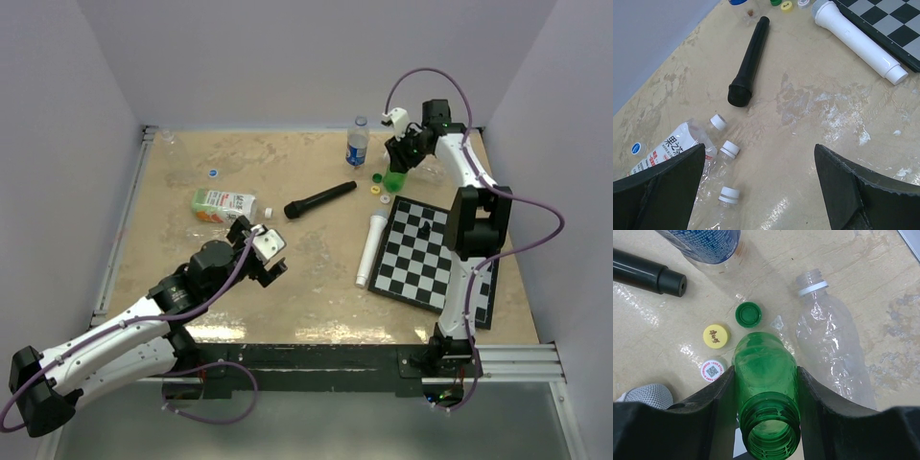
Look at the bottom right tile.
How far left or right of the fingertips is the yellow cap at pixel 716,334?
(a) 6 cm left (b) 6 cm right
(a)
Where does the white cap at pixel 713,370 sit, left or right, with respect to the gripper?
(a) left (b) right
(a)
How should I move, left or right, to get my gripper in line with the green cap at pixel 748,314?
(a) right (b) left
(b)
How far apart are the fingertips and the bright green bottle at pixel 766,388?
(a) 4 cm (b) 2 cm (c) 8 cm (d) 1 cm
(a)
